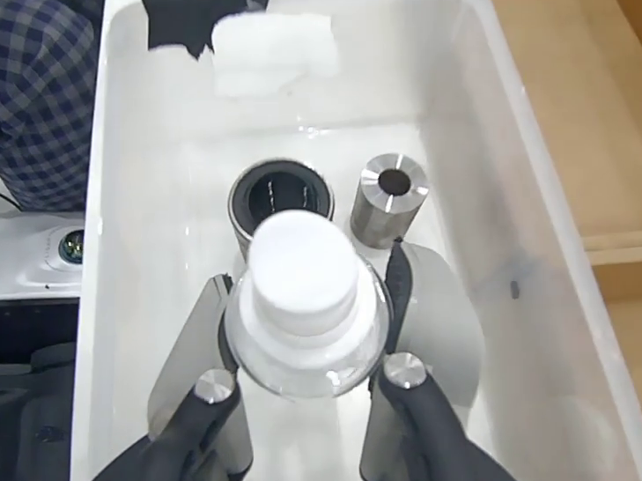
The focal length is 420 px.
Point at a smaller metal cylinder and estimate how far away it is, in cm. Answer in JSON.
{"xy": [391, 193], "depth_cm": 24.5}
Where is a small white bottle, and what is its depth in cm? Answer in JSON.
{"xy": [308, 309], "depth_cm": 8.1}
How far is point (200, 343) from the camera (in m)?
0.10
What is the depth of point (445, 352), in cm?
9.8
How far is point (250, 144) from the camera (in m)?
0.30
